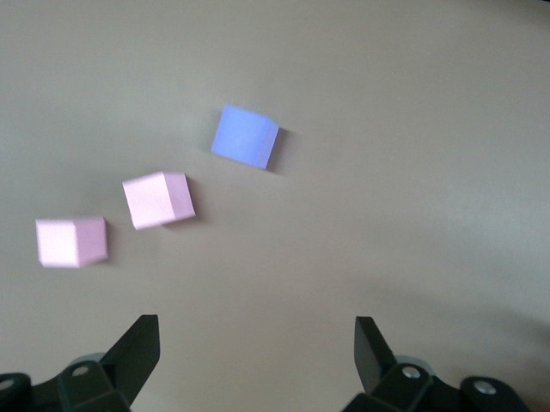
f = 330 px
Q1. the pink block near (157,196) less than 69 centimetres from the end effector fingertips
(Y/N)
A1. Y

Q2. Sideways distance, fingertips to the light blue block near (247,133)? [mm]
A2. Maybe 27 millimetres to the left.

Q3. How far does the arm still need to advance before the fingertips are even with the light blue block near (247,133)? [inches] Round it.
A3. Roughly 10 inches.

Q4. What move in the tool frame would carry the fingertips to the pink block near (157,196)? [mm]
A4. You'd move 144 millimetres to the left, 55 millimetres up and 267 millimetres forward.

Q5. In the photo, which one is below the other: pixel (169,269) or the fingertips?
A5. The fingertips appear below pixel (169,269) in the photo.

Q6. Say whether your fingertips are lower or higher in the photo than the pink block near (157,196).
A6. In the photo, the fingertips appear lower than the pink block near (157,196).

